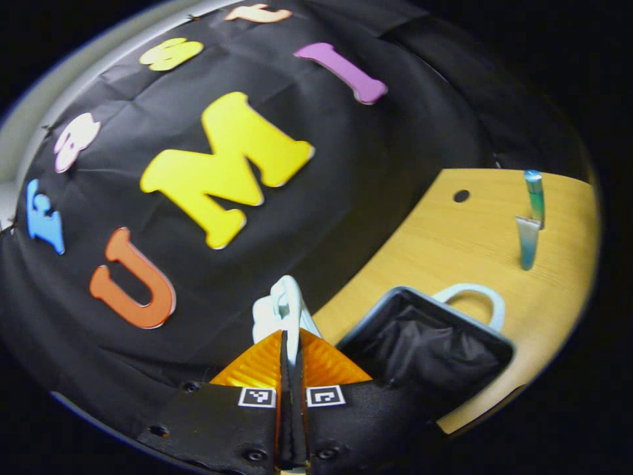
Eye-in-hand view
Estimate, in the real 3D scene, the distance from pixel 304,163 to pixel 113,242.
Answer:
50.1 cm
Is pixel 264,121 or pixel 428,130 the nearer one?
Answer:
Pixel 264,121
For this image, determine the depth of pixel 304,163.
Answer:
45.8 cm
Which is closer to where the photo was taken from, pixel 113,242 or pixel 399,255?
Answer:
Pixel 113,242
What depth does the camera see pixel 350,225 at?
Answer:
54.3 cm
